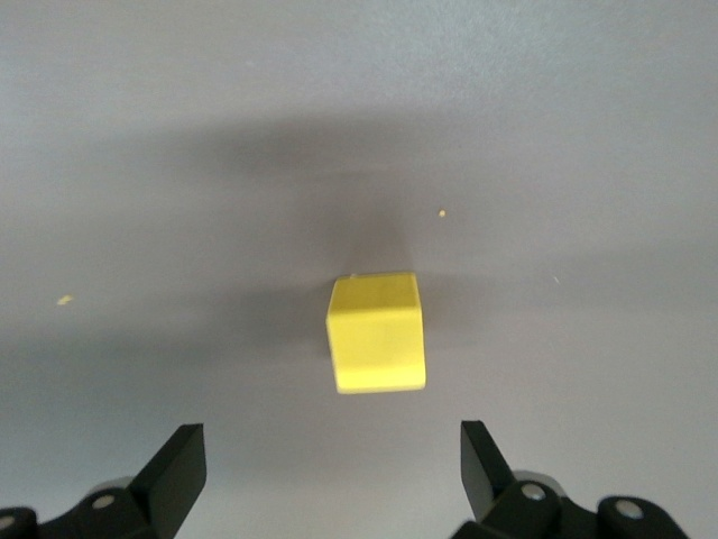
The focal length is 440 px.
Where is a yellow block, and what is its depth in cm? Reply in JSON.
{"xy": [375, 330], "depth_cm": 22.5}
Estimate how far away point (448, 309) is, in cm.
27.5
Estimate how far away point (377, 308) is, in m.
0.227
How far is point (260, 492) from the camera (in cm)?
34.7
